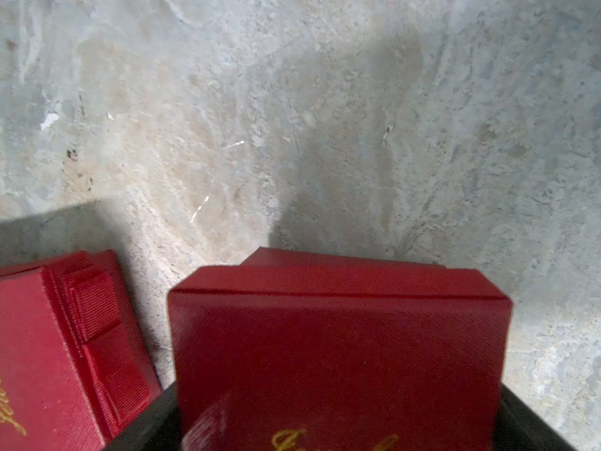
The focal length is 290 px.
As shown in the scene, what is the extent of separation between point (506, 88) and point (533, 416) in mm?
98

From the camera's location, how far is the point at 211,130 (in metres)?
0.127

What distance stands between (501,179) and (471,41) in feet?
0.161

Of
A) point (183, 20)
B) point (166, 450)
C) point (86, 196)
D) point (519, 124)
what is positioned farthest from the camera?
point (86, 196)

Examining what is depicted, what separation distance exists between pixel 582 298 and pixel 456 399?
0.090 m

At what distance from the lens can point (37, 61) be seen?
0.138 m

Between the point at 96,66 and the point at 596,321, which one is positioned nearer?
the point at 596,321

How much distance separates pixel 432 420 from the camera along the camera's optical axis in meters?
0.064

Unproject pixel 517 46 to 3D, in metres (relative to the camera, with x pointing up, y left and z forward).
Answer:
(0.060, -0.078, 0.094)

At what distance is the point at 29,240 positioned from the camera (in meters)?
0.161

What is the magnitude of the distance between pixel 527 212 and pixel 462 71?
0.186ft

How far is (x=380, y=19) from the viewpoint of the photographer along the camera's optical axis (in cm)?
10.3

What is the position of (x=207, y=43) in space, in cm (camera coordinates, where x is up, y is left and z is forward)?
(6.9, 3.7, 11.9)

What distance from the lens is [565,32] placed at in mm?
89

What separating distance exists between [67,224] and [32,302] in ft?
0.144

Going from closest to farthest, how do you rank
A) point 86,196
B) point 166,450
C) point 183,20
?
1. point 166,450
2. point 183,20
3. point 86,196

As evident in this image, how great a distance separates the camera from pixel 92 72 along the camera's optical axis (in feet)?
0.437

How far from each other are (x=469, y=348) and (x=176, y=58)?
140mm

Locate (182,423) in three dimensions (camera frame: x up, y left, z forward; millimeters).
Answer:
(-42, 27, 70)

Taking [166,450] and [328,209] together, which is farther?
[328,209]

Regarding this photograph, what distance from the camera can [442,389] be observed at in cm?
6.2

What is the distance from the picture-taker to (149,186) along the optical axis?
5.47 inches

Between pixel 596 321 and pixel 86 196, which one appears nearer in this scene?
pixel 596 321
